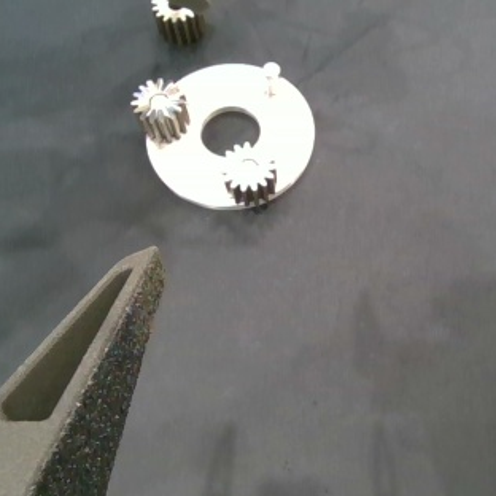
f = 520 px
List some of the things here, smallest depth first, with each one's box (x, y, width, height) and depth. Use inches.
- small metal gear: [223, 143, 54, 64], 15.2 in
- small metal gear: [130, 79, 59, 64], 15.5 in
- round metal plate: [146, 64, 169, 146], 16.7 in

